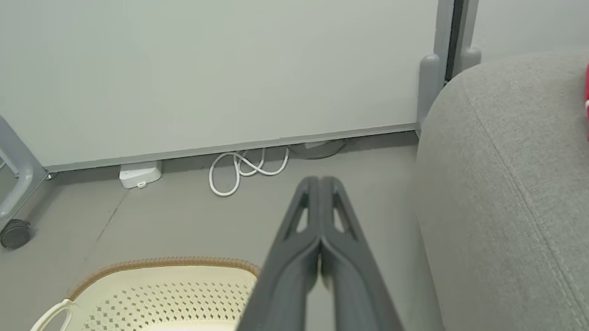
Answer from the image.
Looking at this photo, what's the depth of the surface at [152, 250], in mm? 719 mm
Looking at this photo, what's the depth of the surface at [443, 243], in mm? 373 mm
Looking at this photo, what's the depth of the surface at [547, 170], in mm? 255 mm
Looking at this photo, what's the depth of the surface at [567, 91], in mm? 309 mm
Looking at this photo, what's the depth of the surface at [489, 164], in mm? 300 mm
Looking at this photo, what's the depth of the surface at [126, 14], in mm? 633 mm
